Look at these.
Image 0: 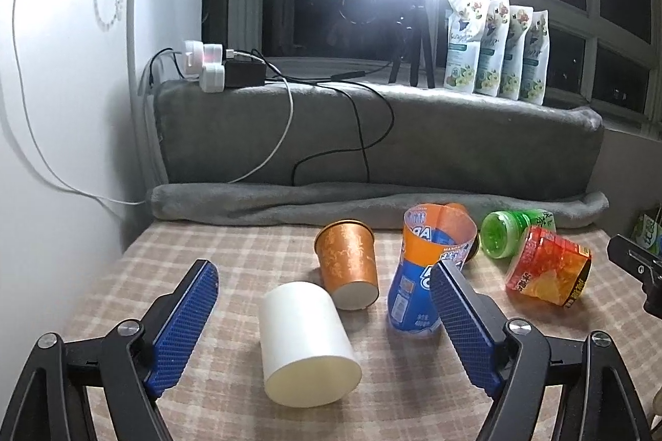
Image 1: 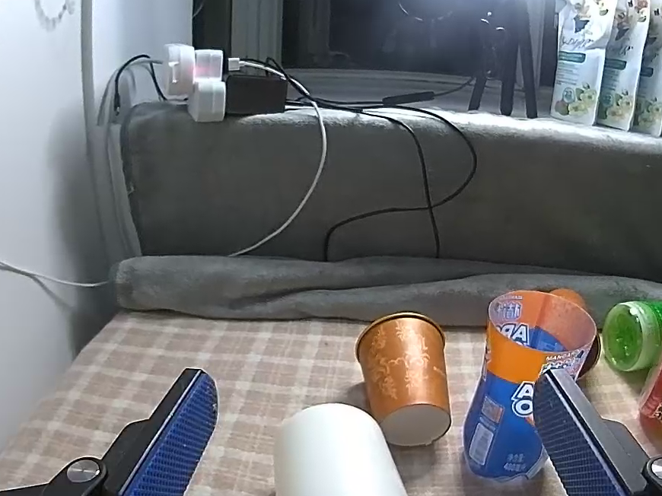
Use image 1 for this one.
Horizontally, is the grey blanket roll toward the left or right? Right
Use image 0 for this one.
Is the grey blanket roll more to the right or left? Left
